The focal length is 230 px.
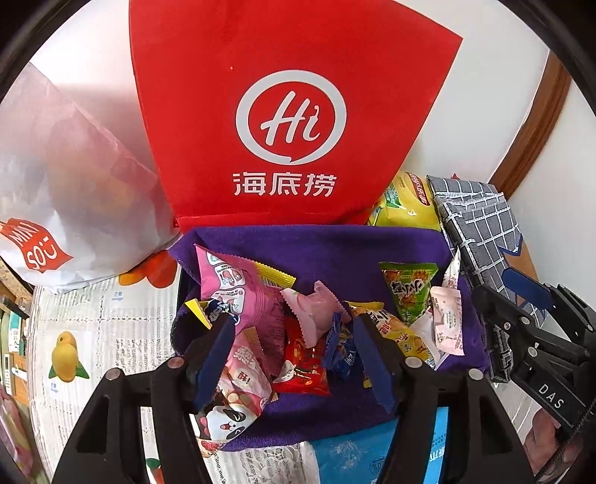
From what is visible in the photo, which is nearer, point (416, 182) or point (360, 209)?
point (360, 209)

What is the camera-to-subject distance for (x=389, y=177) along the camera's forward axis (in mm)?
209

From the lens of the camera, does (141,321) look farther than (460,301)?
No

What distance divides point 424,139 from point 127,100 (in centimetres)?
44.6

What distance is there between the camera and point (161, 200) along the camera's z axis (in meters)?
0.228

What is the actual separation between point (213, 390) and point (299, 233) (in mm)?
194

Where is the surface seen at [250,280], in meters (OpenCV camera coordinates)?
(-0.034, 0.017, 0.176)

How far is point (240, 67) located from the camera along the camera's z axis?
10.6 cm

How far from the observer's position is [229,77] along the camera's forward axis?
111mm

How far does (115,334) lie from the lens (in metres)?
0.184

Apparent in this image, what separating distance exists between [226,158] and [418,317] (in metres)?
0.245

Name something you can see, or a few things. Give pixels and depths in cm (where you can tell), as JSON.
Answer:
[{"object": "big pink packet", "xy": [231, 287], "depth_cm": 16.2}, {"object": "white plastic bag", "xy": [67, 179]}, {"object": "pink panda packet", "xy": [238, 387], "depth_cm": 12.8}, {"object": "green packet", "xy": [408, 292], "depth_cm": 22.8}, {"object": "red packet", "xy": [306, 365], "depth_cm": 17.4}, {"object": "blue packet", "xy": [341, 346], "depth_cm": 18.2}]

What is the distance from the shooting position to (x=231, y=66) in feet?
0.341

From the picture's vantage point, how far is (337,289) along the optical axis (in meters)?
0.250

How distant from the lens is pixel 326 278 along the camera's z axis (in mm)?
254

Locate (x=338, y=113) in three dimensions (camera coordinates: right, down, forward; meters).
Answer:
(0.034, -0.110, 0.146)

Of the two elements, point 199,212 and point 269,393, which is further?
point 199,212

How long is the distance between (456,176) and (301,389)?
497 millimetres
